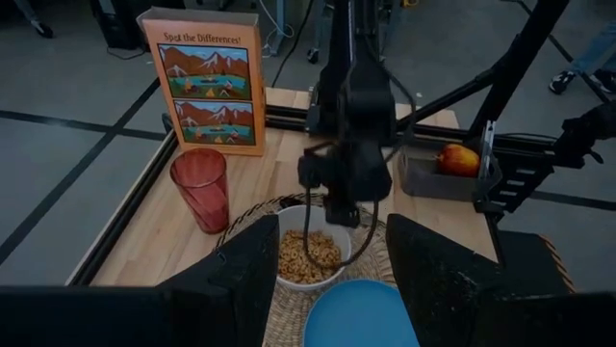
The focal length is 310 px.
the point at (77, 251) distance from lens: 147cm
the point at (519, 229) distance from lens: 175cm
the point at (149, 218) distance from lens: 62cm
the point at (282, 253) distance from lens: 53cm
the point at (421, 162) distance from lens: 76cm
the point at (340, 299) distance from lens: 50cm
